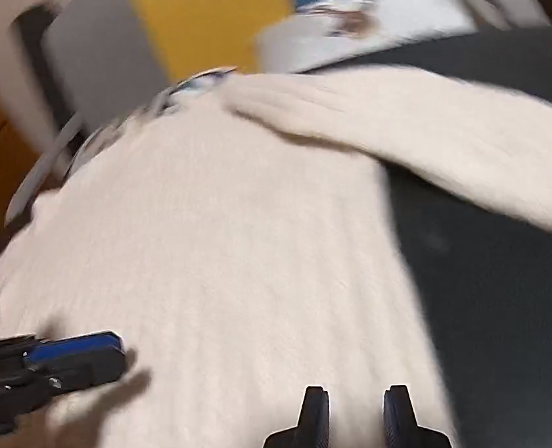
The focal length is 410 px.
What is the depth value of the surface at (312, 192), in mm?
225 millimetres
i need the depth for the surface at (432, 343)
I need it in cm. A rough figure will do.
13 centimetres
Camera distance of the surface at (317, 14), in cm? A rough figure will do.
80 centimetres
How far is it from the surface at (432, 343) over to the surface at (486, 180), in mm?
85 millimetres
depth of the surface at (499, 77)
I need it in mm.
249 millimetres
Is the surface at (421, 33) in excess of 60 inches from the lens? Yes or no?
no
